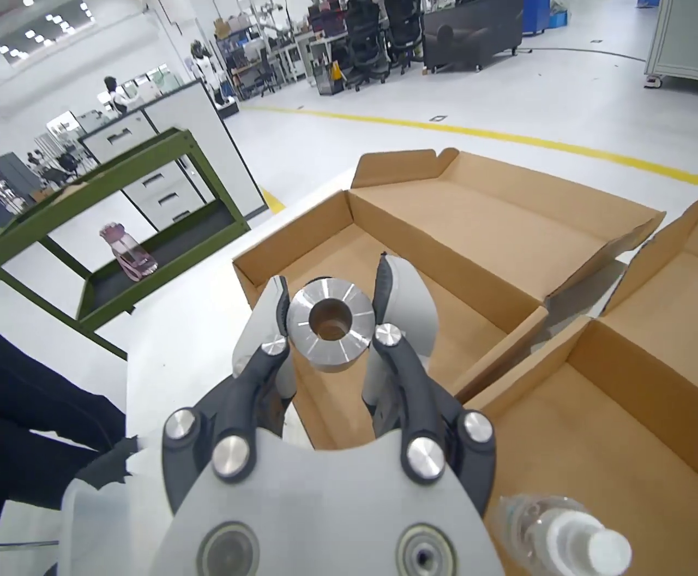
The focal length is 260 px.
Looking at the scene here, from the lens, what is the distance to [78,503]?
18.9 centimetres

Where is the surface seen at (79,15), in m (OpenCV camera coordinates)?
(-4.283, -4.314, 3.621)

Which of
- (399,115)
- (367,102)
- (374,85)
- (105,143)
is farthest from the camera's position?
(374,85)

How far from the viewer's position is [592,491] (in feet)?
0.525

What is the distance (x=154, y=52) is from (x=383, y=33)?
4.294 meters

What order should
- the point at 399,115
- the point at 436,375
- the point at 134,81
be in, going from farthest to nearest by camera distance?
the point at 134,81 → the point at 399,115 → the point at 436,375

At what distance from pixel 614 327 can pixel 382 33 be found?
3.750 metres

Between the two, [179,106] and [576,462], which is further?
[179,106]

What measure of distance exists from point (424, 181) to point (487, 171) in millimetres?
101

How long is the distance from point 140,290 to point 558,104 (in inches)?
90.96

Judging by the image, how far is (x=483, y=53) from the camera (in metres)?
2.005

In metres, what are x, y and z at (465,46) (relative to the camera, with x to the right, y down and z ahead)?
(1.072, -1.944, 2.057)

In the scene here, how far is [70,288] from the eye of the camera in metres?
2.057

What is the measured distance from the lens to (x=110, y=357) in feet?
4.399

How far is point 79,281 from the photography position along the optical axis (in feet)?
6.822

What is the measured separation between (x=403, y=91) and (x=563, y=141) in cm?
177.8

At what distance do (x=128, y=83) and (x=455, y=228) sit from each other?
6160 mm

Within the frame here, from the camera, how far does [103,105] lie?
13.476 ft

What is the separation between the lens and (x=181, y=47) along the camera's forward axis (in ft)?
14.447

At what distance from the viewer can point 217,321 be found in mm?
409

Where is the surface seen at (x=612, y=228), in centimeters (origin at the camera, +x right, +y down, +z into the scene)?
(32.4, -5.7, 28.3)

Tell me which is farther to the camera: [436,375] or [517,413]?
[436,375]

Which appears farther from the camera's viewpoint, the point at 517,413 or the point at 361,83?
the point at 361,83
